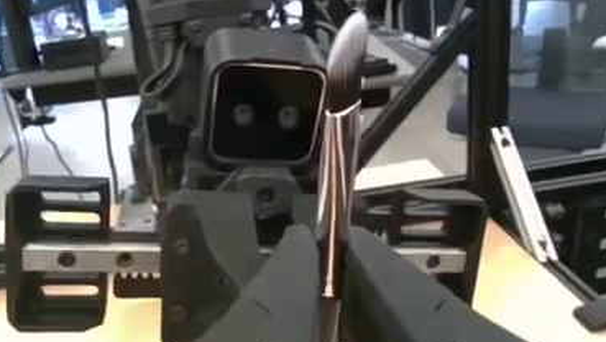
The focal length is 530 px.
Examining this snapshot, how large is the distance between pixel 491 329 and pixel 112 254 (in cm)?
15.7

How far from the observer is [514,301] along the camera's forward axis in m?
0.495

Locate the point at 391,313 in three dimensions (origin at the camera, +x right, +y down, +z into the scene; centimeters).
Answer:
(1.1, 1.9, 7.1)

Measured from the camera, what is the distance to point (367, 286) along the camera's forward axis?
0.267 ft

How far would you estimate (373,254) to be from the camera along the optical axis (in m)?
0.092

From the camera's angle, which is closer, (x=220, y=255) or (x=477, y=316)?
(x=477, y=316)

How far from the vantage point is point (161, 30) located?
0.875 ft

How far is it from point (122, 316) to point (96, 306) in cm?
33.9

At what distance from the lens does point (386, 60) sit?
1.017 meters

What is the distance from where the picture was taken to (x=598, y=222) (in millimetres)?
666

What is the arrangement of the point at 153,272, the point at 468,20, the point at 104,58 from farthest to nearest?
the point at 104,58 → the point at 468,20 → the point at 153,272

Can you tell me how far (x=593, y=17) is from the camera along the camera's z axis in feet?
6.285

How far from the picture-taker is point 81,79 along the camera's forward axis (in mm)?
949

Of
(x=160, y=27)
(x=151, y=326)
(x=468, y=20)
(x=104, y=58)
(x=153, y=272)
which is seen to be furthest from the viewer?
(x=104, y=58)

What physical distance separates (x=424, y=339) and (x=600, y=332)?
1.518 ft

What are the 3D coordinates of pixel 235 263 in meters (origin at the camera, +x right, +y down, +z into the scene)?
(-0.022, 0.029, 0.170)

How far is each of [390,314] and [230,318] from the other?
0.021 m

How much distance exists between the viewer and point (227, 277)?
0.550 ft

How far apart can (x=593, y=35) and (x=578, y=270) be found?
5.034ft

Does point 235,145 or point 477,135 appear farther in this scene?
point 477,135

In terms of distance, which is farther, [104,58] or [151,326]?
[104,58]

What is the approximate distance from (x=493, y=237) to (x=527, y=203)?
52 mm

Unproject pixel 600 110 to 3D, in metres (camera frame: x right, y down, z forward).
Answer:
(0.967, -0.197, 1.777)
